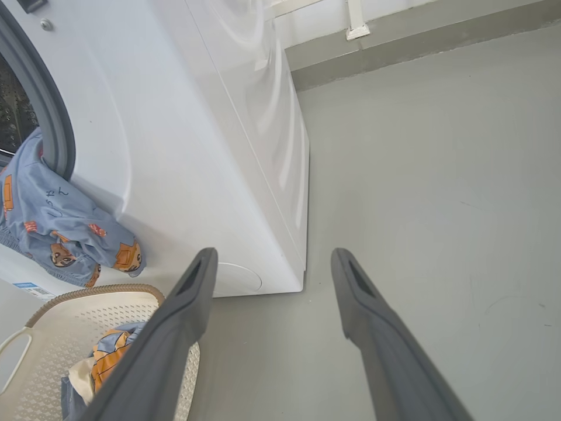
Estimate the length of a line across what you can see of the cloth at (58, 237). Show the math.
Physical span ≈ 17.2 cm
Endpoints: (1, 172), (95, 279)
Span in pixels = sqrt((95 - 1)^2 + (279 - 172)^2) = 142 px
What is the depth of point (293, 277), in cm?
42.2
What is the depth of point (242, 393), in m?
0.403
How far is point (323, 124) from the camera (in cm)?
75.4
